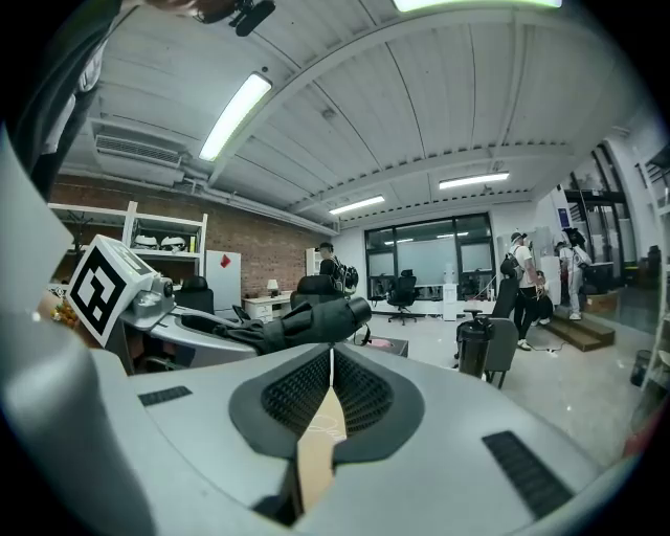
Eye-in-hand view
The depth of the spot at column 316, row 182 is 2874 mm.
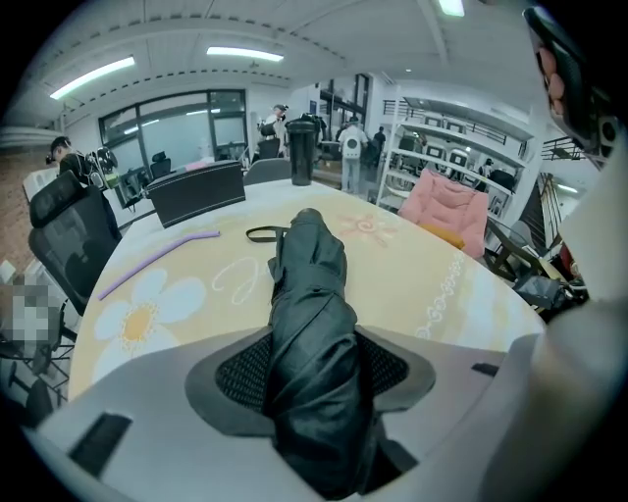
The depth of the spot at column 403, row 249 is 211 mm.
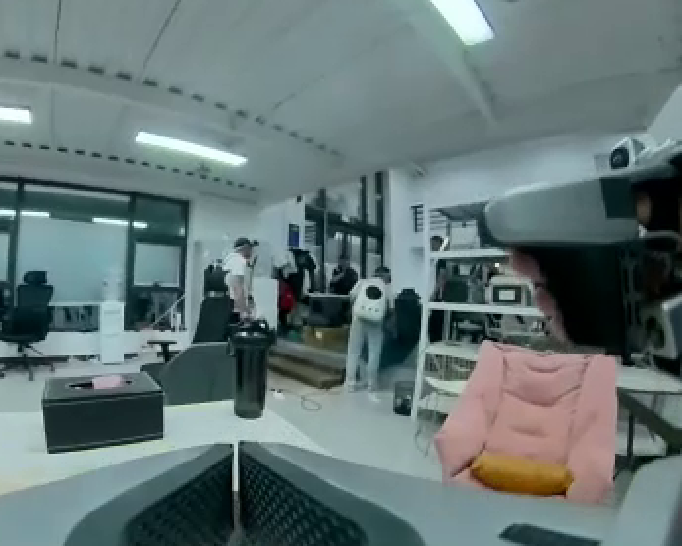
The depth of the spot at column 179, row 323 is 4145 mm.
